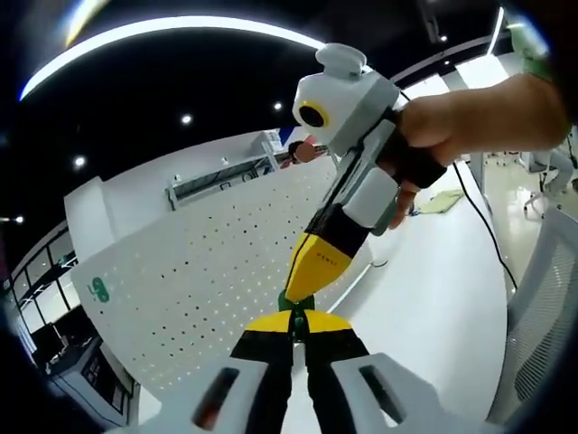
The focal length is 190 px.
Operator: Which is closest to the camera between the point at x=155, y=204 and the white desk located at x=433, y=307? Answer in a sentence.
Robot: That would be the white desk located at x=433, y=307.
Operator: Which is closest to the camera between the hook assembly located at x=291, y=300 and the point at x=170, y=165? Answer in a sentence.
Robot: That would be the hook assembly located at x=291, y=300.
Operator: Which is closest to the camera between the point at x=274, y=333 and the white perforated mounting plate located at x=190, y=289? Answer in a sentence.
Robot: That would be the point at x=274, y=333.
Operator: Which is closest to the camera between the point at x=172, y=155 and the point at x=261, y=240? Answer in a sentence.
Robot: That would be the point at x=261, y=240.
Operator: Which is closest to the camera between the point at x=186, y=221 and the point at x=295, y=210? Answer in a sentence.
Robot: That would be the point at x=186, y=221.
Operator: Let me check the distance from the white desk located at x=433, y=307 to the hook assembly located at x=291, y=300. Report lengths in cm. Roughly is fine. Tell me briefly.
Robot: Roughly 33 centimeters in a straight line.
